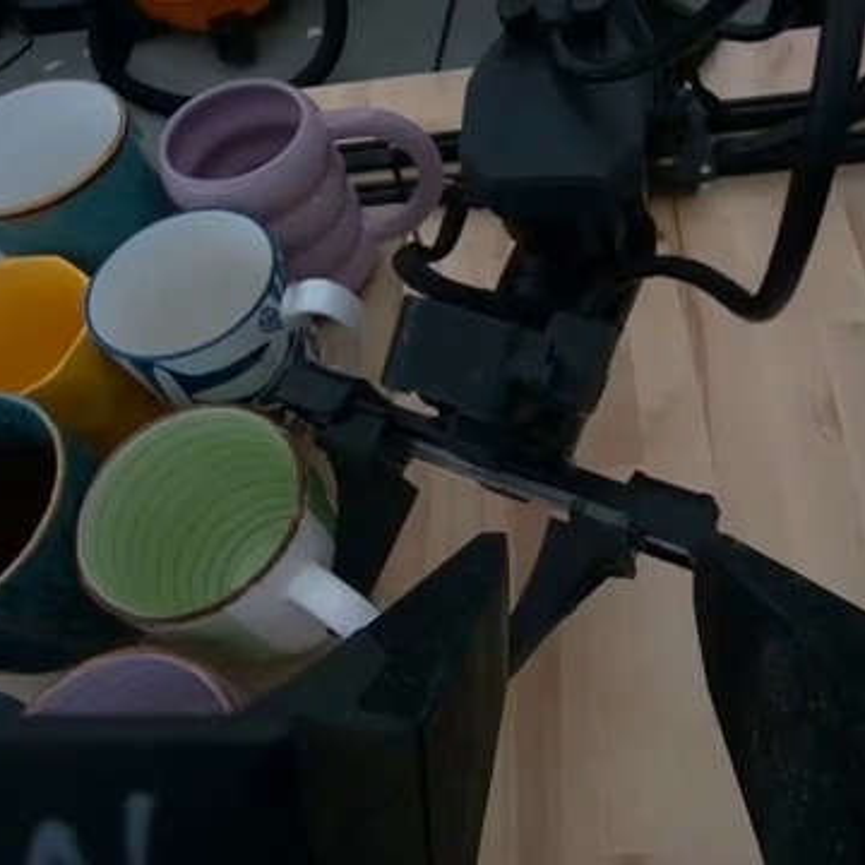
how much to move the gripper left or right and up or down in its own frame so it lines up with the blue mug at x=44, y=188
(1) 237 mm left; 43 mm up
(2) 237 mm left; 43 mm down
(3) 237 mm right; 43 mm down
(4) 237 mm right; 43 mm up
(1) 237 mm left; 43 mm up
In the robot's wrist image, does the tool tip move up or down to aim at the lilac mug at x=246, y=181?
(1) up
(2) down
(1) up
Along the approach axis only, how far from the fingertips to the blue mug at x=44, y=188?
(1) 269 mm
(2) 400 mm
(1) 269 mm
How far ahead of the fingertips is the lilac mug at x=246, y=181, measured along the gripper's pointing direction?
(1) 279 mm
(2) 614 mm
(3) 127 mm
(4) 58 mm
(1) 279 mm
